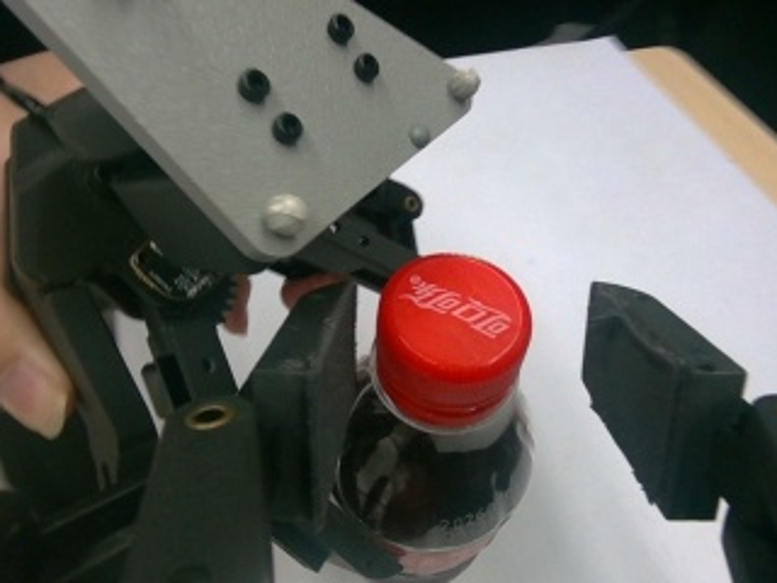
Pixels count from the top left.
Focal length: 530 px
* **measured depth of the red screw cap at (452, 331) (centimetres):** 9
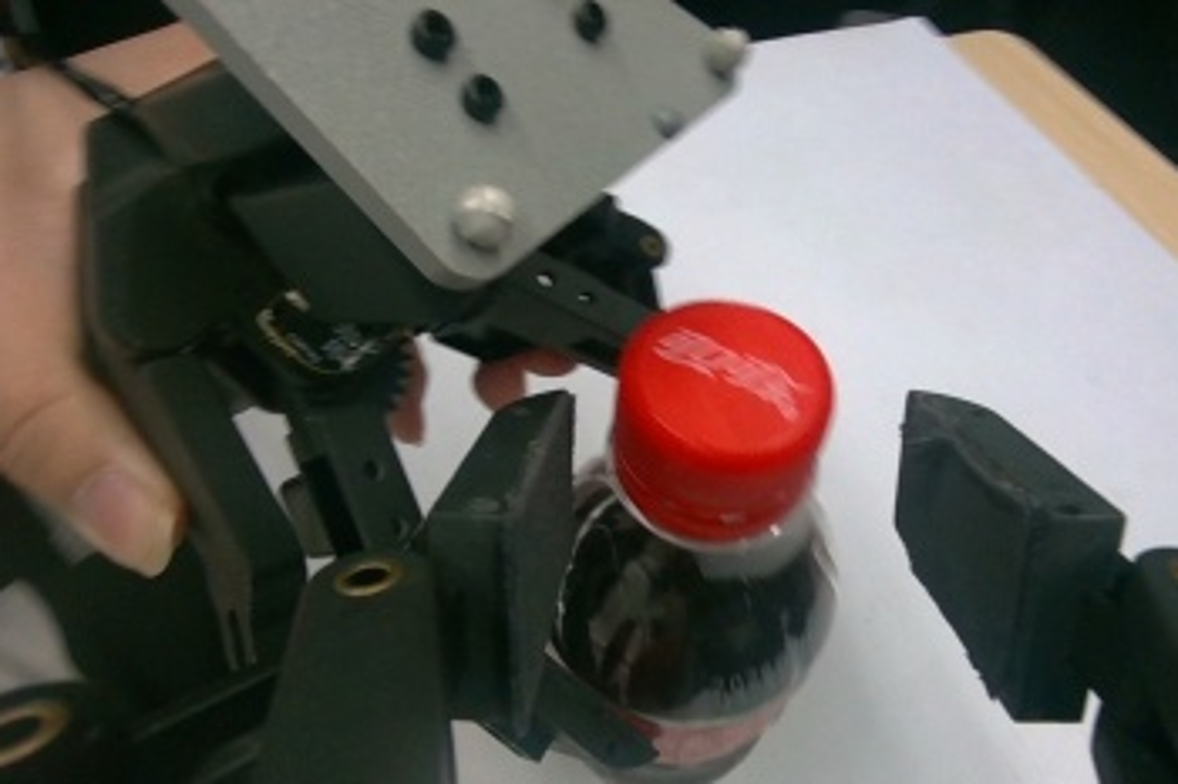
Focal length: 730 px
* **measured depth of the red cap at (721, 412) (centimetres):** 8
